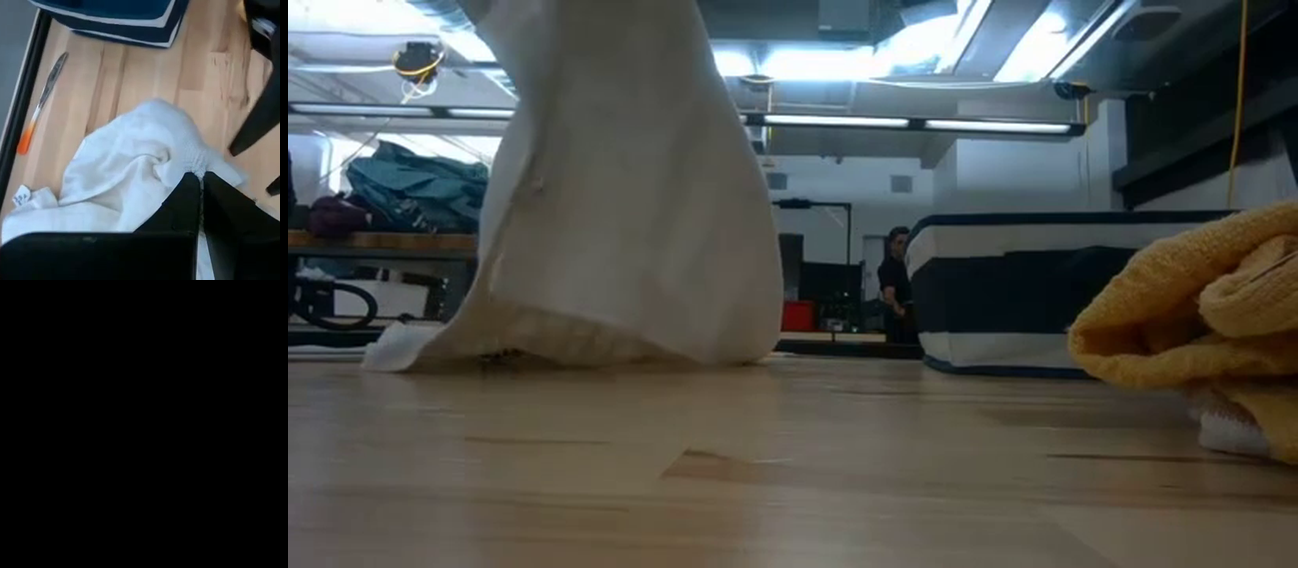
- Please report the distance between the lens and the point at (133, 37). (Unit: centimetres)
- ~48.5 cm
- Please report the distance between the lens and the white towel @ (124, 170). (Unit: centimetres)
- ~44.0 cm
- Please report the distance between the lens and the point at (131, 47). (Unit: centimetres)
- ~53.1 cm
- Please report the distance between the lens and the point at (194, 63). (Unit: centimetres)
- ~48.6 cm
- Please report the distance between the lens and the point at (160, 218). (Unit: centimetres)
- ~6.6 cm
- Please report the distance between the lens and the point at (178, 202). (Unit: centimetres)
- ~7.5 cm
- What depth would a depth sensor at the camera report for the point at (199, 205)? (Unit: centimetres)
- ~7.5 cm
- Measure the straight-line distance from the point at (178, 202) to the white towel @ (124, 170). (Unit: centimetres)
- ~36.9 cm
